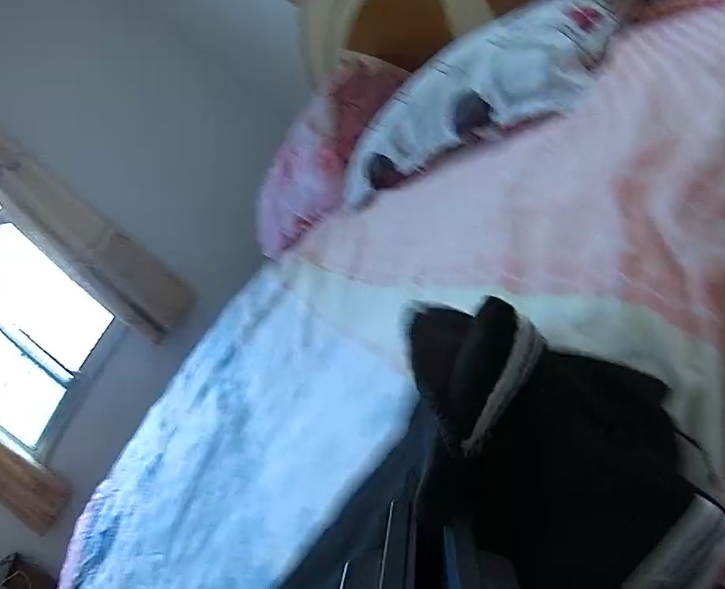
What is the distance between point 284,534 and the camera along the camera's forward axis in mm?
289

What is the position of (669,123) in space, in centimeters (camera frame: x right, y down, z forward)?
(16.6, -10.7, 22.4)

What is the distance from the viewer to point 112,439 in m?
2.190

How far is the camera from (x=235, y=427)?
0.615 m

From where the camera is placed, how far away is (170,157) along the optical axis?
7.213 ft

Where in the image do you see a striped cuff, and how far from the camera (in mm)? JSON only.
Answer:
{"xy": [507, 388], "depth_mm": 108}

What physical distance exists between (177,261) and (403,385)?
2.187 metres

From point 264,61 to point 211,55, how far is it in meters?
0.512

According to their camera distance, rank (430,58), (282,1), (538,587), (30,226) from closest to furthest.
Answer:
(538,587) → (430,58) → (282,1) → (30,226)

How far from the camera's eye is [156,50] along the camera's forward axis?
212.5 cm

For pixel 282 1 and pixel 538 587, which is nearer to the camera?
pixel 538 587

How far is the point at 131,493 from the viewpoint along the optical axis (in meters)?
0.926

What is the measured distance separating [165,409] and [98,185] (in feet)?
4.731

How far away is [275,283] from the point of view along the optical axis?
106.1 cm

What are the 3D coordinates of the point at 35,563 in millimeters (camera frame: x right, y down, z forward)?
(-1936, 1367, 1989)

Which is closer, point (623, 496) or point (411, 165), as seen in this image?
point (623, 496)

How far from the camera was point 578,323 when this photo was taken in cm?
16.5

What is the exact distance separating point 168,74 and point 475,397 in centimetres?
257.1
